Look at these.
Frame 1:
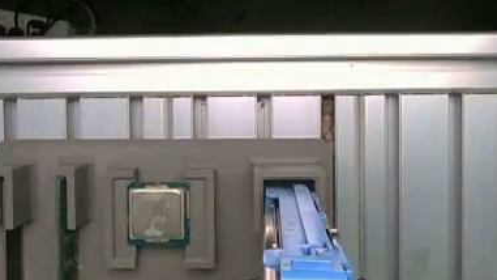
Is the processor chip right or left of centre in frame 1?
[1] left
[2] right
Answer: [1] left
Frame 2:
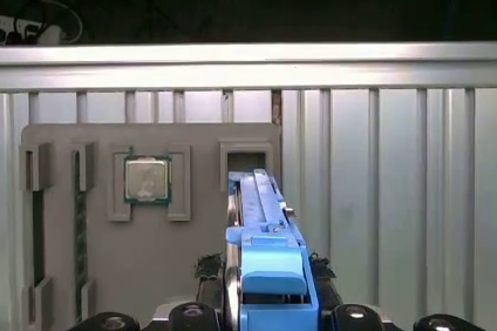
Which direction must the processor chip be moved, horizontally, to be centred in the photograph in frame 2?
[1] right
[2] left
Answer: [1] right
